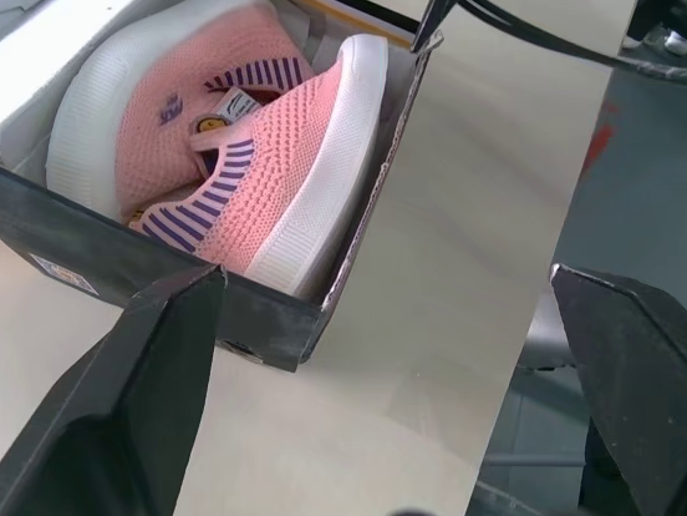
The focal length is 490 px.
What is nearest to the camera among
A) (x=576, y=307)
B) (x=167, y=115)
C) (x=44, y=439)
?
(x=44, y=439)

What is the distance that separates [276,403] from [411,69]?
6.49 inches

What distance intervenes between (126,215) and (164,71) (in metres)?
0.060

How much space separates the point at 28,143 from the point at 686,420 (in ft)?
0.649

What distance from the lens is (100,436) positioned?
0.061 meters

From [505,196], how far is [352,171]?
136 millimetres

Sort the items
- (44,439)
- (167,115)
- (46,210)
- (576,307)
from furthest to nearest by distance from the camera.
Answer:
(167,115), (46,210), (576,307), (44,439)

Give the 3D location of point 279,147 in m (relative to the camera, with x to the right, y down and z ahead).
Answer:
(-0.026, -0.044, 0.199)

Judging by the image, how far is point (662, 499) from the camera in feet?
0.222

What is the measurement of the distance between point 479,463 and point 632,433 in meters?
0.152

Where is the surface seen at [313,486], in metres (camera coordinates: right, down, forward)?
(-0.012, 0.090, 0.191)

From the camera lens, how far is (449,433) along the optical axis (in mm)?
214

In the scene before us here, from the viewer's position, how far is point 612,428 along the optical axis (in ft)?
0.259

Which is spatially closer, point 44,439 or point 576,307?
point 44,439

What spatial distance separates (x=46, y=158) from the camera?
7.08 inches

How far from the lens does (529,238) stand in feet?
0.912

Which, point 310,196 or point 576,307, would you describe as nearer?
point 576,307

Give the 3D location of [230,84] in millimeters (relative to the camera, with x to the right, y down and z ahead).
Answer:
(-52, -80, 226)

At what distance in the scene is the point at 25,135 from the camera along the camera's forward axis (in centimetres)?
16.8

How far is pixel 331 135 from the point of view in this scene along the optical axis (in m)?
0.193

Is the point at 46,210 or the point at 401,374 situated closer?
the point at 46,210

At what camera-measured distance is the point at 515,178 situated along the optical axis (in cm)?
29.8
